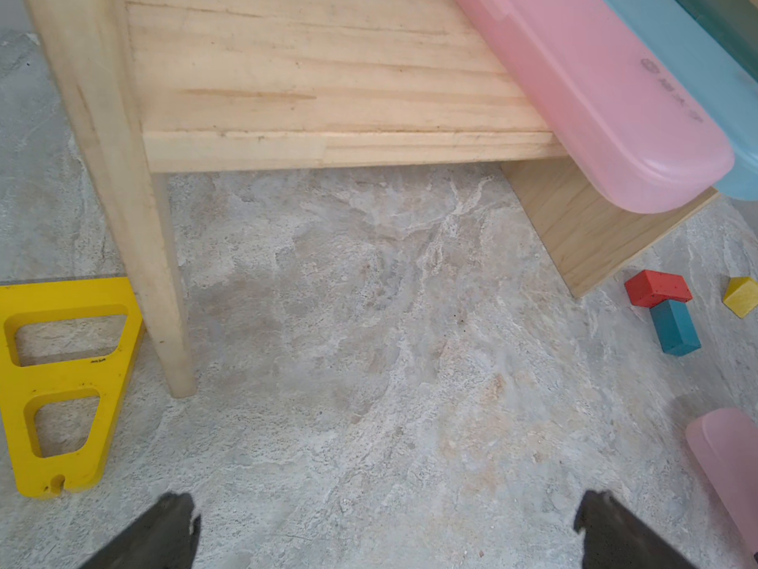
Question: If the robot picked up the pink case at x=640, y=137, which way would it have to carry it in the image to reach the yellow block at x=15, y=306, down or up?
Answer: Down.

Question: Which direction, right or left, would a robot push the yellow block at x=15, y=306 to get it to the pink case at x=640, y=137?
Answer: Right.

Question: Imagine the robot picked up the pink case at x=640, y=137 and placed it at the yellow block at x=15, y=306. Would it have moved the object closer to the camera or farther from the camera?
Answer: Farther.

